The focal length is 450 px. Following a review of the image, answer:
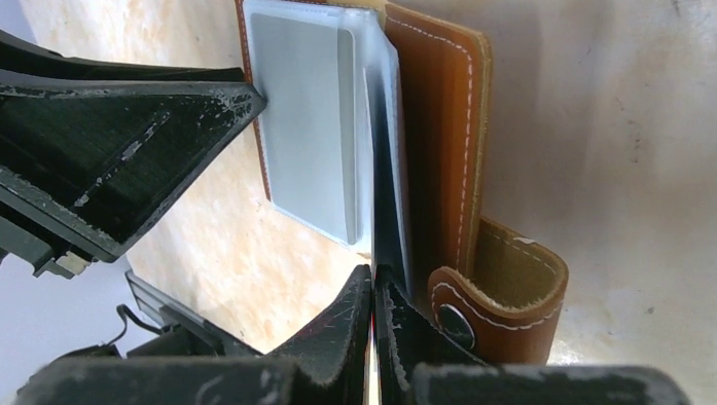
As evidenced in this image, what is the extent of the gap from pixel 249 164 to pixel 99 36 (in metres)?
0.24

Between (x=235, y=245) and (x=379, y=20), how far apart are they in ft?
0.74

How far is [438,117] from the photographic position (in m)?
0.12

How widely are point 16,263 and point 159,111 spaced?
0.66 metres

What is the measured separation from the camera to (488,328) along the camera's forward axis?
98mm

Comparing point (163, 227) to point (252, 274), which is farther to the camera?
point (163, 227)

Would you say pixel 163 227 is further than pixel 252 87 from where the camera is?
Yes

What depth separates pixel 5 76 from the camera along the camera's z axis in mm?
150

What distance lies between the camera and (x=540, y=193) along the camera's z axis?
4.78 inches

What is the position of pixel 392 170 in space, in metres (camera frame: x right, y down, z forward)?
(0.010, -0.009, 0.129)

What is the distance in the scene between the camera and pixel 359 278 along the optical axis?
12.6 cm

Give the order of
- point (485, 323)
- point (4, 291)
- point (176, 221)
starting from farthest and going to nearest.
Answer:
point (4, 291) → point (176, 221) → point (485, 323)

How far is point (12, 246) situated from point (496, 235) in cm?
16.7

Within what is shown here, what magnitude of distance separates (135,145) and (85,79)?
0.04m

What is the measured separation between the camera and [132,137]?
6.76 inches

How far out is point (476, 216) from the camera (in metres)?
0.12

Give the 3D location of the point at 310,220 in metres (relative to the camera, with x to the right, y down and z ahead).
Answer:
(-0.021, 0.008, 0.203)

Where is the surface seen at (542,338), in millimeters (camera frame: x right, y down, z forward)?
(42, 31, 97)

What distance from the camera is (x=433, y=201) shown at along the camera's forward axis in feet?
0.42

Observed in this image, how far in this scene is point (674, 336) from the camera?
0.345 feet

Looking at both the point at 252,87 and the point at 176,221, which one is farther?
the point at 176,221

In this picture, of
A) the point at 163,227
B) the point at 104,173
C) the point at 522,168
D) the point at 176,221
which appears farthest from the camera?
the point at 163,227

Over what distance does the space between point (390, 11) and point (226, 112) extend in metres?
0.08
